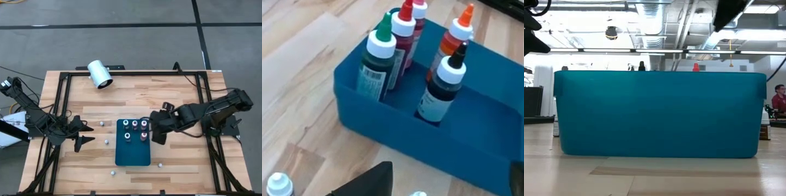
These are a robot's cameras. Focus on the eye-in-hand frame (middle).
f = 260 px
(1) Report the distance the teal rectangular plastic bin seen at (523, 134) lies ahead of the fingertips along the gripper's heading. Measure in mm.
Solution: 270 mm or so.
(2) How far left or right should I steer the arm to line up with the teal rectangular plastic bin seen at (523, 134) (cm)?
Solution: It comes to 13.1 cm to the right.
